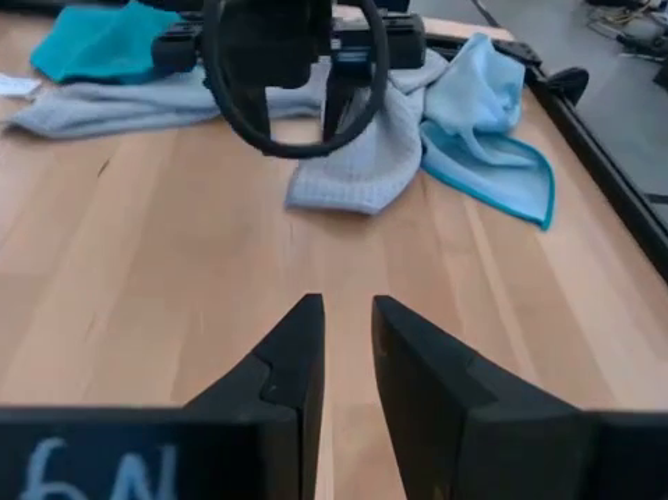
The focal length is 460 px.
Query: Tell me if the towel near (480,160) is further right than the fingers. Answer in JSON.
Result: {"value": true}
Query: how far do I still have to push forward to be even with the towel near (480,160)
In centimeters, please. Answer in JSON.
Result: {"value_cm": 35.5}
